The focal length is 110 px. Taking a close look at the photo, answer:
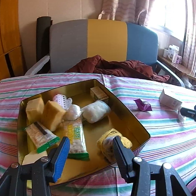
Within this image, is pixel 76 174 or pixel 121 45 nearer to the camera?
pixel 76 174

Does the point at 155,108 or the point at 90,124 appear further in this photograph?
the point at 155,108

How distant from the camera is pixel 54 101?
1.009ft

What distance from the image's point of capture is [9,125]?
257mm

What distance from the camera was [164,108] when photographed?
1.207 ft

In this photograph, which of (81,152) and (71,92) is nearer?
(81,152)

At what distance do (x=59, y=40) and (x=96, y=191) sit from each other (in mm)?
1109

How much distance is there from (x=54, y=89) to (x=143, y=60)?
3.194 feet

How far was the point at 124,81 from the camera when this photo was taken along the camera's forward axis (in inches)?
19.77

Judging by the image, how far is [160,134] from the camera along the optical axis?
264mm

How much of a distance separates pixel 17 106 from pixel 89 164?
0.354m

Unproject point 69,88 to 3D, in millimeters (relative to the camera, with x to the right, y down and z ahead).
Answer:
(-97, -35, 355)

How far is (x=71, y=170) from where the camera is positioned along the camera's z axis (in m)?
0.181

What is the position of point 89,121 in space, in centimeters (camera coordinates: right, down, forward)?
(-2.1, 6.0, 26.8)

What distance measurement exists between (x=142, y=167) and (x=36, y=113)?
0.907 ft

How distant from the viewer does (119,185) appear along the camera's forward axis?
15.7cm

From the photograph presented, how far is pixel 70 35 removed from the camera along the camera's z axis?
86.2cm
